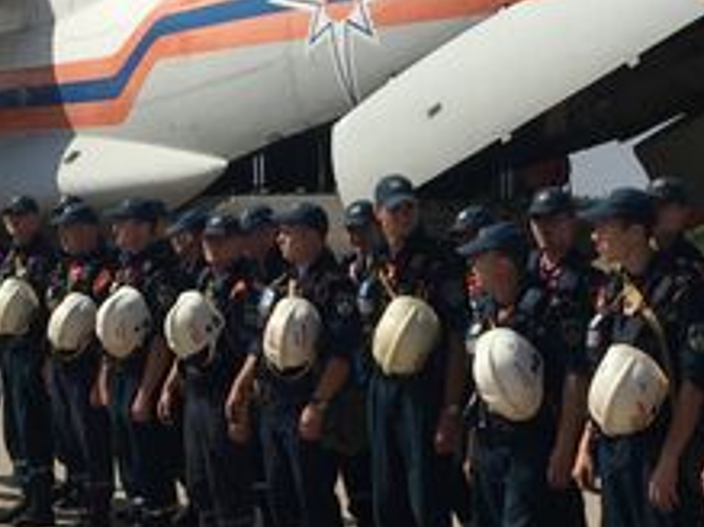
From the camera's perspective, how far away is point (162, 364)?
7.33m

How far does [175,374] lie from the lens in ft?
23.5

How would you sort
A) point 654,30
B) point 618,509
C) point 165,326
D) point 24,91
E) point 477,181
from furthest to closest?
point 24,91 > point 477,181 > point 654,30 > point 165,326 > point 618,509

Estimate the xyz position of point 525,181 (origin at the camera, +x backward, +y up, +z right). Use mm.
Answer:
(-10462, 500, 1049)

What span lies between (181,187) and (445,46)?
3033 millimetres

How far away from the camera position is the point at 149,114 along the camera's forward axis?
41.0ft

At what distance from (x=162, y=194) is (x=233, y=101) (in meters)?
1.05

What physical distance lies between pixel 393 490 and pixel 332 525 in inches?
18.7

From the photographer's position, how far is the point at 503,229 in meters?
5.75

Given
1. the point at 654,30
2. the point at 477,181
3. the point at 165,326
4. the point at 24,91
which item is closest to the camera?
the point at 165,326

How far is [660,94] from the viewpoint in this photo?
10.1 m

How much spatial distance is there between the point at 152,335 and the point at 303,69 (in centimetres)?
409

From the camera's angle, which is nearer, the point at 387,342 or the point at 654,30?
the point at 387,342

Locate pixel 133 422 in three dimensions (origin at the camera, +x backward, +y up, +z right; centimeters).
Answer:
(-747, -70, -96)

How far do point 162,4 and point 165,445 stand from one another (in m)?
5.72

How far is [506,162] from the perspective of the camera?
395 inches

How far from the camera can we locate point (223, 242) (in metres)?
7.19

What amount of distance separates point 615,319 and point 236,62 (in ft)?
21.7

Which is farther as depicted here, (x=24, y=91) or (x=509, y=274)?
(x=24, y=91)

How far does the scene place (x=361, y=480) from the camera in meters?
7.15

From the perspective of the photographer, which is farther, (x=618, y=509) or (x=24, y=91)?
(x=24, y=91)

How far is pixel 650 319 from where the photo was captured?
5262mm

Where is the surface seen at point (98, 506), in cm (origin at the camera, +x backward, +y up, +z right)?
(-771, -110, -116)
